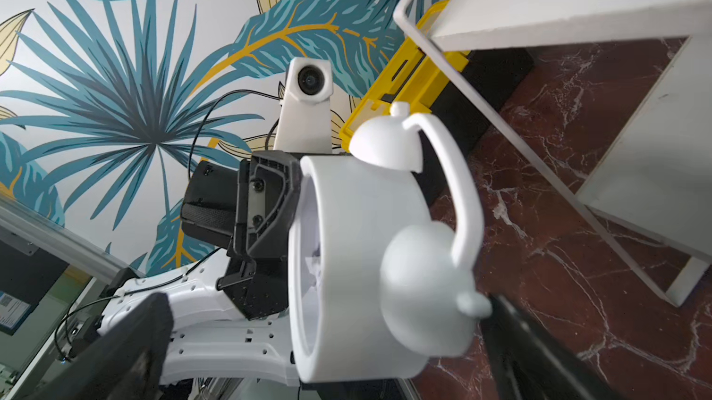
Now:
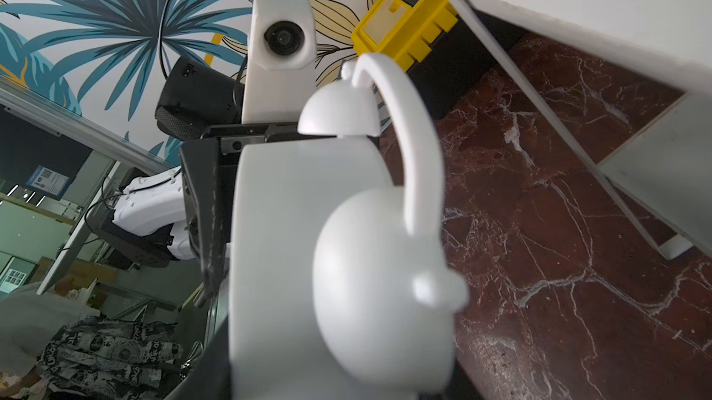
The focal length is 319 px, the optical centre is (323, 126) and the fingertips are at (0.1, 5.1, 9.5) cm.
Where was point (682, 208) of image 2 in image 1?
[671, 219]
